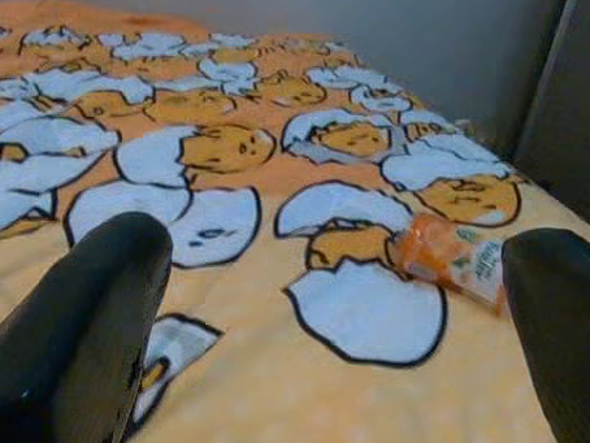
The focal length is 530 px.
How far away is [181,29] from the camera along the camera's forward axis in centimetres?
112.3

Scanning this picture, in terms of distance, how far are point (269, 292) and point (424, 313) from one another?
11.4cm

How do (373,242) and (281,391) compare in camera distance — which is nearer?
(281,391)

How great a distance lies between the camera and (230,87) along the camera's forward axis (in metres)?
0.826

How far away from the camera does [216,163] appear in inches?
22.91

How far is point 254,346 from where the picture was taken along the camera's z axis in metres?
0.344

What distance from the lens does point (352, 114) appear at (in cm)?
76.0

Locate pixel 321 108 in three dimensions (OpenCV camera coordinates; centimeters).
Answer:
(3.9, -16.5, 77.4)

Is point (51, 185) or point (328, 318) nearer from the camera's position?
point (328, 318)

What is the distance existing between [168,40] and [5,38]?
11.29 inches

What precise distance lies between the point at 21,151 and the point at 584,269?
60.0 centimetres

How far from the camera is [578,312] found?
78mm

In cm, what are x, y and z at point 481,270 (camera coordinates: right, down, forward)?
(13.9, 3.7, 40.0)

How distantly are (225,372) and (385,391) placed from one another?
0.097m

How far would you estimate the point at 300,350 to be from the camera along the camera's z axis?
347mm

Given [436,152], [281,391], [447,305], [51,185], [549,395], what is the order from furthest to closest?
1. [436,152]
2. [51,185]
3. [447,305]
4. [281,391]
5. [549,395]

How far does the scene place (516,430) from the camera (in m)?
0.317

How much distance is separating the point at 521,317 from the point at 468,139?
68.9 centimetres

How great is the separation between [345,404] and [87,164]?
0.379 m

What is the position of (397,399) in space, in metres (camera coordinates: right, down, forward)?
(0.061, 0.106, 0.323)

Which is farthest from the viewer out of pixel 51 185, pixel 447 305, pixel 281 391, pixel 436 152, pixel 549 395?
pixel 436 152

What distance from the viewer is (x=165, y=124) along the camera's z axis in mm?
676

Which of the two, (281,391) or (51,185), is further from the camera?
(51,185)
